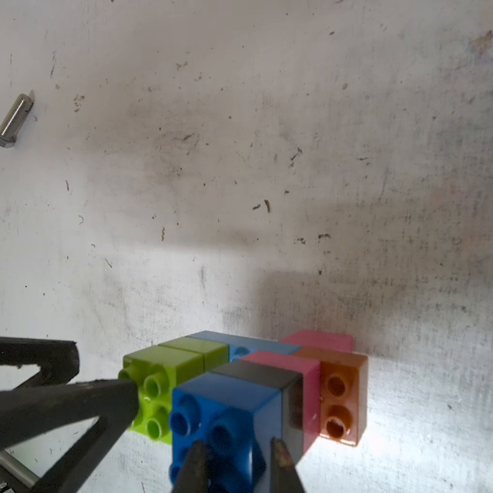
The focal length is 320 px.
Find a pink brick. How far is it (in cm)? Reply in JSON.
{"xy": [335, 338], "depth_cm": 18.4}
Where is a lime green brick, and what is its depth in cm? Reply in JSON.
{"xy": [215, 350], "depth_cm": 16.9}
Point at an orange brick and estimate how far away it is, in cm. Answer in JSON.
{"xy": [345, 368], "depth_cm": 13.7}
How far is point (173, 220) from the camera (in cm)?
25.7
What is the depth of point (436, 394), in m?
0.167
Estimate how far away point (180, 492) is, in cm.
7.7
